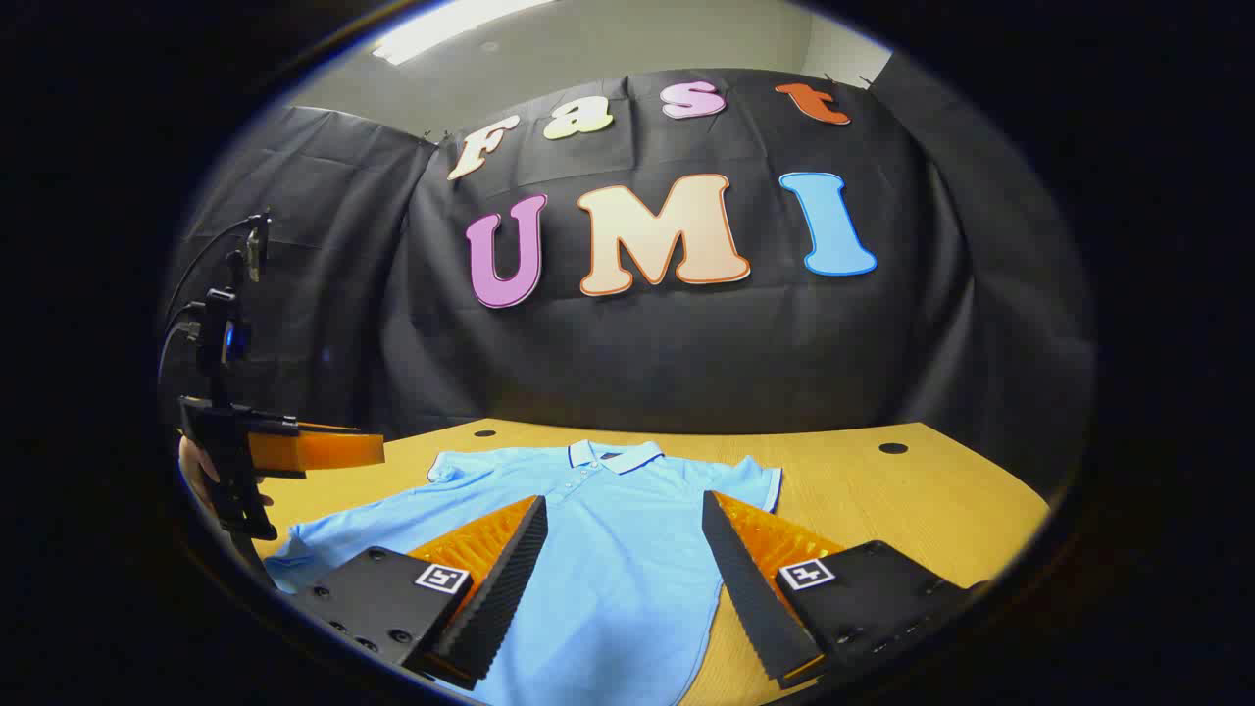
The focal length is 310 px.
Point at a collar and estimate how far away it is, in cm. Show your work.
Location: (585, 452)
Edge pixels: (568, 455), (654, 458)
Span in the image = √((654 - 568)² + (458 - 455)²) = 86 px
Real span ≈ 14.5 cm
Distance from the camera = focal length · real span / span in the image = 310 · 14.5 / 86 = 52.3 cm
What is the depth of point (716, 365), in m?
0.61
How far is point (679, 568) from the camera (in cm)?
21.1
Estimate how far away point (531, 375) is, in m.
0.73
